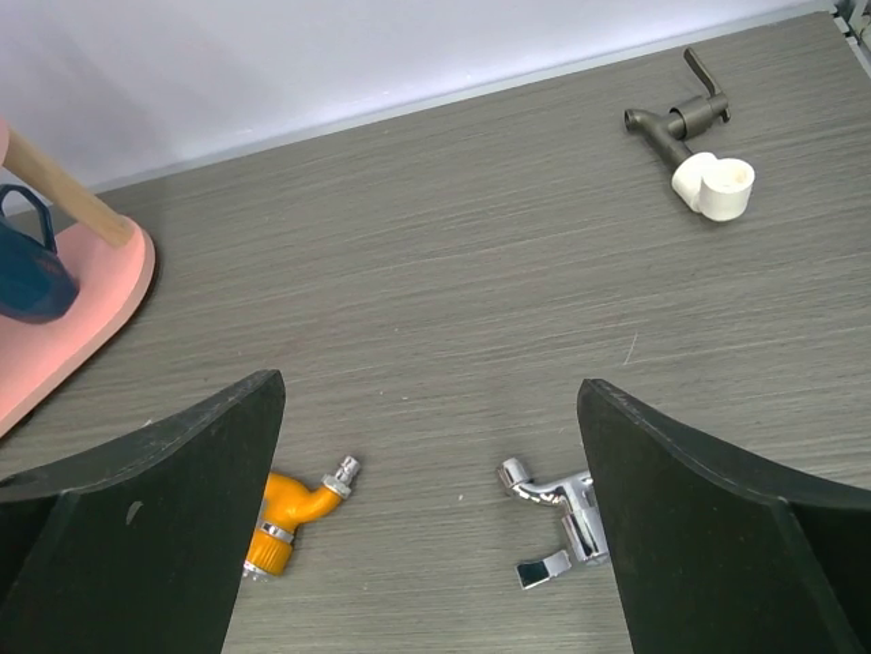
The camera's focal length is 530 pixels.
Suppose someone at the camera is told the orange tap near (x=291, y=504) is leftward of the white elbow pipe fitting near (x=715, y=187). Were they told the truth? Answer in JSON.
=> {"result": "yes"}
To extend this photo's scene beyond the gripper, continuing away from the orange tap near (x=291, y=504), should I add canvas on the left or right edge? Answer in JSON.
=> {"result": "right"}
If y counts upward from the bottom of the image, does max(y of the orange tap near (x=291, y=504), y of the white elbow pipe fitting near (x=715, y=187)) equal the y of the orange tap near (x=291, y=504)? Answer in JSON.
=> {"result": "no"}
